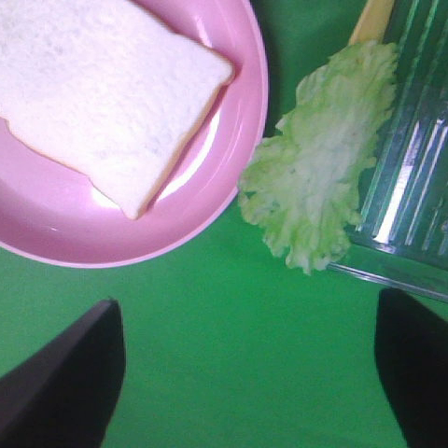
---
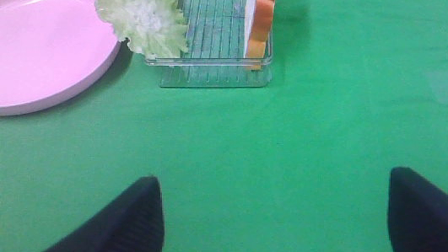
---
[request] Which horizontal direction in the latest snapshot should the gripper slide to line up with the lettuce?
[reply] left
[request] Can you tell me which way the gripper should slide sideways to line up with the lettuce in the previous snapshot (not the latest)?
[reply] right
